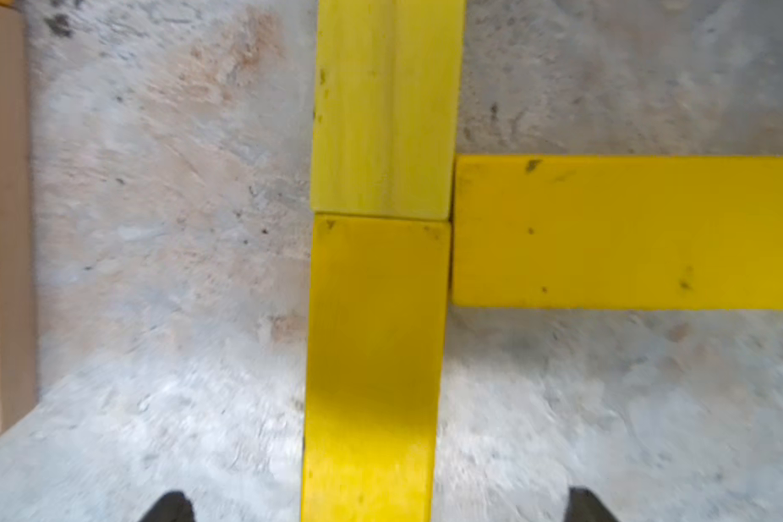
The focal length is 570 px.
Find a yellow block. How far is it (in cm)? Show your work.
Position in the image: (369, 426)
Edges: (304, 423), (436, 430)
Size in the image = √((436 - 304)² + (430 - 423)²) = 132 px
True size ≈ 3.0 cm
Distance = focal length · true size / size in the image = 570 · 3.0 / 132 = 13.0 cm
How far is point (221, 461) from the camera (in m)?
0.146
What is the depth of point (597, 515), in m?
0.085
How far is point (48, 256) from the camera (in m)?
0.142
